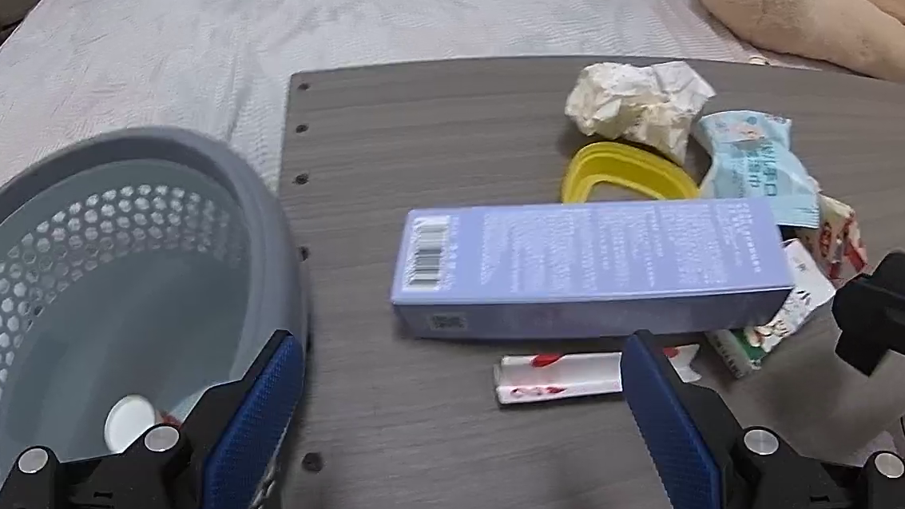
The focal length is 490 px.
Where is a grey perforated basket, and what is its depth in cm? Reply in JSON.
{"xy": [85, 284], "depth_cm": 27.3}
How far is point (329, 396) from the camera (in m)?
0.18
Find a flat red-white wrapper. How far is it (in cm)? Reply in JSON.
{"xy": [558, 377], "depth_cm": 18.1}
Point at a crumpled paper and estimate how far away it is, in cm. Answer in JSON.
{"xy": [634, 104], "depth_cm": 26.1}
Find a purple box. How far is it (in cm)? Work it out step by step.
Location: (586, 268)
Edges: (588, 203), (593, 341)
Span in the image = √((593 − 588)² + (341 − 203)²) = 138 px
True span ≈ 5.3 cm
Depth = focal length × true span ÷ span in the image = 490 × 5.3 ÷ 138 = 18.8 cm
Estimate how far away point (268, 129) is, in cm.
42.1
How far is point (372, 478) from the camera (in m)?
0.16
